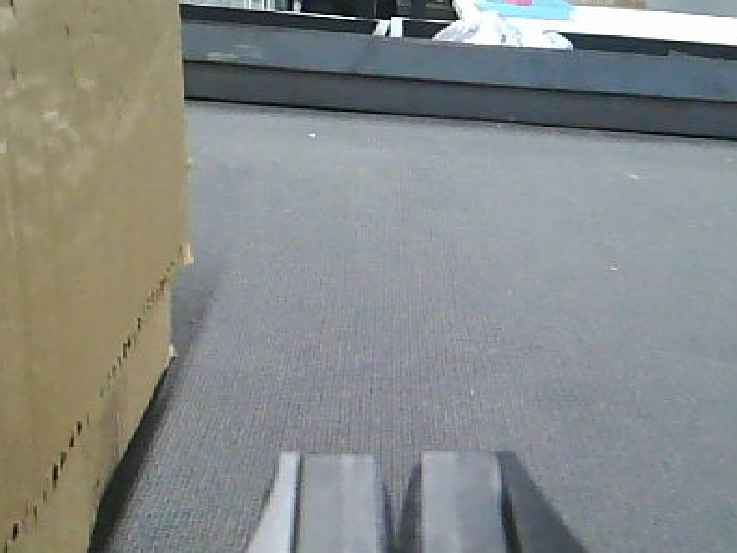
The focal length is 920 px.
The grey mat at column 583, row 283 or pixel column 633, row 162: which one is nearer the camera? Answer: grey mat at column 583, row 283
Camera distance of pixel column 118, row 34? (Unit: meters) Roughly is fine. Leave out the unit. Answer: 0.30
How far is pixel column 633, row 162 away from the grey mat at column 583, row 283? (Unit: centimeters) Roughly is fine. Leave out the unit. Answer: 33
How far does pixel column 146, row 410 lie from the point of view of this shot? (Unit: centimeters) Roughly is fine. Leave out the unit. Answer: 43
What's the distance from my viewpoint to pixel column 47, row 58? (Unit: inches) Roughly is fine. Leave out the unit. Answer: 9
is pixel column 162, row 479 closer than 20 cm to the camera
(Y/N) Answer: N
